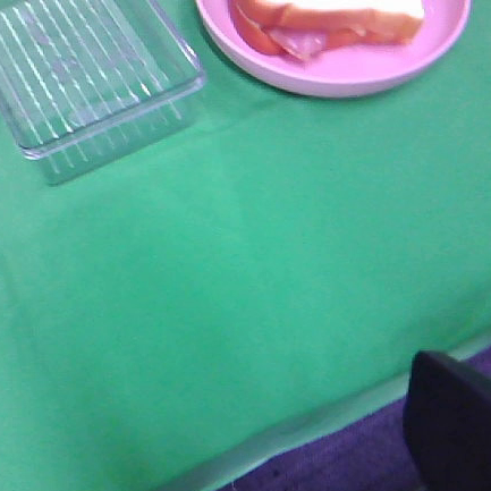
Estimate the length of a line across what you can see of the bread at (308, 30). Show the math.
Physical span ≈ 13.0 cm
Edge pixels: (237, 30), (417, 30)
Span in the image = 417 - 237 = 180 px
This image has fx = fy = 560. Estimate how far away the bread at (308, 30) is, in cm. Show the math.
Distance = focal length * physical span / span in the image = 560 * 13.0 / 180 = 40.4 cm
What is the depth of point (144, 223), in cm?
38.3
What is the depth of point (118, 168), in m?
0.402
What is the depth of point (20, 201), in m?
0.392
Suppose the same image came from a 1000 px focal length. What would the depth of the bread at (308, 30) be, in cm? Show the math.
Distance = focal length * physical span / span in the image = 1000 * 13.0 / 180 = 72.2 cm
